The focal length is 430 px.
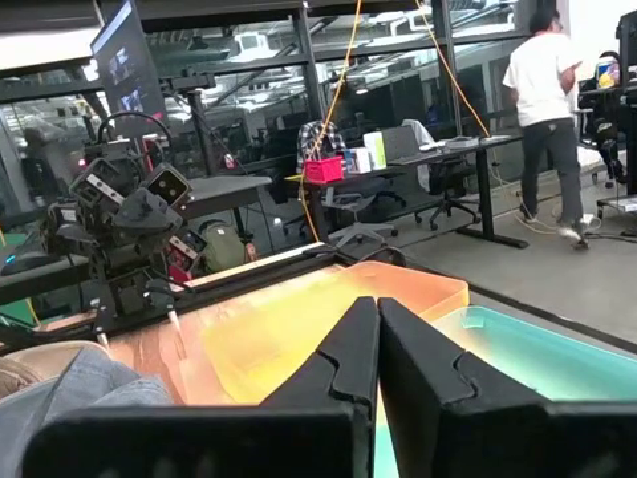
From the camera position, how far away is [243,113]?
4117mm

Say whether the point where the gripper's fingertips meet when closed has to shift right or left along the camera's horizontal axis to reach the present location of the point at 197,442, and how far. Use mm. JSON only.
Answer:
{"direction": "left", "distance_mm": 27}

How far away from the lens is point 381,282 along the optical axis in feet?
1.808

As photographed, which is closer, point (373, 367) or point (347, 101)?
point (373, 367)

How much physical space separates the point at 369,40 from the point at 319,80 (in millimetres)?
842

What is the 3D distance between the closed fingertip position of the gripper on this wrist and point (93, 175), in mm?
530

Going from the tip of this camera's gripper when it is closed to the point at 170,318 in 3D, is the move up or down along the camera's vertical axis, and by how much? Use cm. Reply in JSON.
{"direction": "down", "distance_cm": 11.3}

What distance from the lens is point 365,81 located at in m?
4.484

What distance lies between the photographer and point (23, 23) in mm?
3337

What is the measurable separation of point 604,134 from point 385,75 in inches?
85.99

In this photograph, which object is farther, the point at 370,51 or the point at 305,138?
the point at 370,51

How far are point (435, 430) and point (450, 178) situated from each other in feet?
12.832

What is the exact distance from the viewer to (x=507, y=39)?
498.1 centimetres

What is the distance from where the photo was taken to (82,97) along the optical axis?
146.07 inches

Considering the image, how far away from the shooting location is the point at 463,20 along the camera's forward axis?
15.790 feet

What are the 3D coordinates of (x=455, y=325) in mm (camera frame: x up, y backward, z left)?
(-86, -419, -136)

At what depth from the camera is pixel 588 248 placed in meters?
3.127

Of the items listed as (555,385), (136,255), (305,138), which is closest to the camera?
(555,385)

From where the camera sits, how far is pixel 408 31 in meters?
4.581

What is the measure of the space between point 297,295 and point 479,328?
233mm

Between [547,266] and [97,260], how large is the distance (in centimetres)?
300.9

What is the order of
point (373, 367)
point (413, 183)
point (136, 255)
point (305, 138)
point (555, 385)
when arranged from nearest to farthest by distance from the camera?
point (373, 367) < point (555, 385) < point (136, 255) < point (305, 138) < point (413, 183)

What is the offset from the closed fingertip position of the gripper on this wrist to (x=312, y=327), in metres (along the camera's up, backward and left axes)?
(-0.095, -0.448, 0.023)

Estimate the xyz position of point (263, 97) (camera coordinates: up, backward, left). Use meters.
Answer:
(1.341, -4.128, 0.514)

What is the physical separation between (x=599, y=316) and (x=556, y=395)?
2.340 metres

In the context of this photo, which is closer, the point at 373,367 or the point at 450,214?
the point at 373,367

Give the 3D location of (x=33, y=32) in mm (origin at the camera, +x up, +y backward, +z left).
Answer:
(1566, -3370, 2155)
